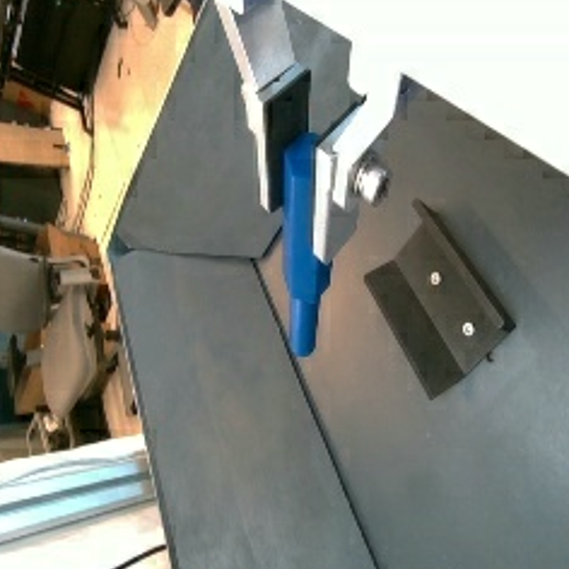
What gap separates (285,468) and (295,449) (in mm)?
21

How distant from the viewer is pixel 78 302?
2.293 meters

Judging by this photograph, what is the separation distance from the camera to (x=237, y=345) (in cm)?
52.3

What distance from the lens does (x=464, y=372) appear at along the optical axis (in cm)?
36.4

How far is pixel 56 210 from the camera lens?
12.006 feet

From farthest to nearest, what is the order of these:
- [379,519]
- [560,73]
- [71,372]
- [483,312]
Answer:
[71,372]
[379,519]
[483,312]
[560,73]

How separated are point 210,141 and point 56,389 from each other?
231.6 cm

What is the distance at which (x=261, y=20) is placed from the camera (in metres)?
0.116

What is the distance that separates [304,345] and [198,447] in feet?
1.059

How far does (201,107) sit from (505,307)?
366 millimetres

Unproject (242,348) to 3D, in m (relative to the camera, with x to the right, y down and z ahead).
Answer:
(-0.058, 0.067, 0.521)

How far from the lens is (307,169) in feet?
0.439

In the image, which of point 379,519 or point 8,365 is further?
point 8,365

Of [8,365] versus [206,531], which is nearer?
[206,531]

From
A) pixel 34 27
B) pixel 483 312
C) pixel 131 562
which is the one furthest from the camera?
pixel 34 27

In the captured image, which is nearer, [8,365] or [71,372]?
[71,372]

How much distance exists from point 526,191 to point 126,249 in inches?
20.81

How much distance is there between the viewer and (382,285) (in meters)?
0.407

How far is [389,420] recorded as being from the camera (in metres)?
0.418

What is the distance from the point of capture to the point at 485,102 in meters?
0.067

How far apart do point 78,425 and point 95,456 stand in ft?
7.683

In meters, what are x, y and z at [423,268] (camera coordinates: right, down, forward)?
(0.148, -0.012, 0.400)

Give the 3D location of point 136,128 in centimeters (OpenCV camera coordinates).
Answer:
(-102.5, -80.7, 260.5)
